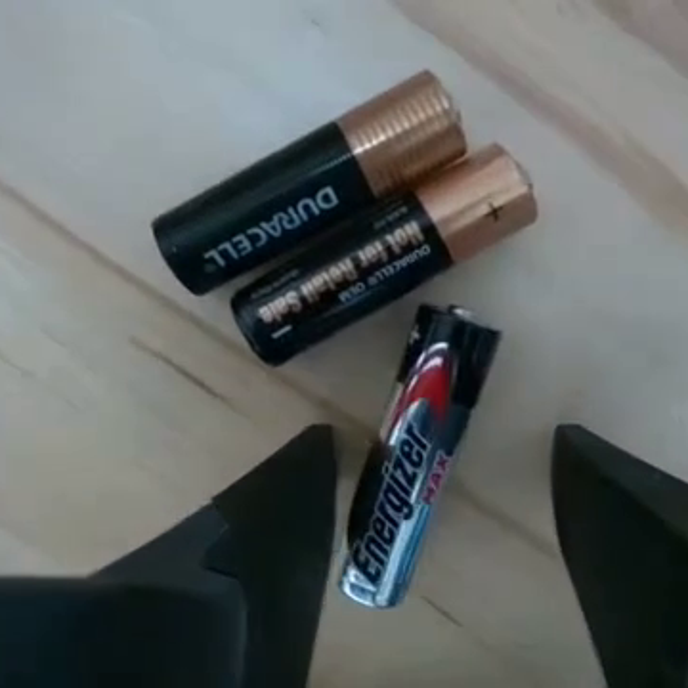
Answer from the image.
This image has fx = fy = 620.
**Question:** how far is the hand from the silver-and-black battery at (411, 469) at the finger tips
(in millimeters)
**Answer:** 15 millimeters

